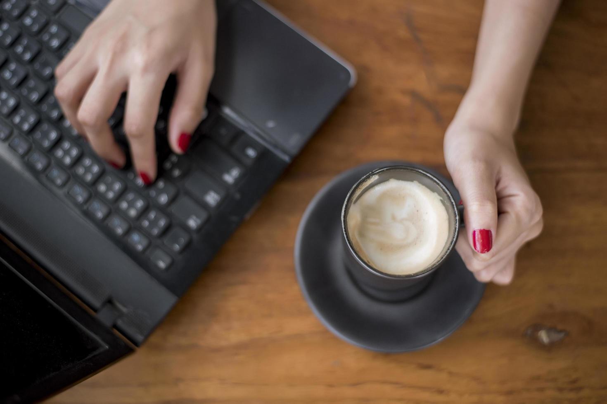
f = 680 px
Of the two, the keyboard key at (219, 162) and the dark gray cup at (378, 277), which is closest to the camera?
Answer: The dark gray cup
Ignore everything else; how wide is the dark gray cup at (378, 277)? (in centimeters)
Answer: 9cm
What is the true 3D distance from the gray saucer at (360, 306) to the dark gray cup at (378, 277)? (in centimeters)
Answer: 6cm
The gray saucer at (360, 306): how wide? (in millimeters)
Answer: 132mm
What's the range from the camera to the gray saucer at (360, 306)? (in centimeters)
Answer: 47cm
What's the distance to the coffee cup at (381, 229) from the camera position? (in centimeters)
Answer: 45cm
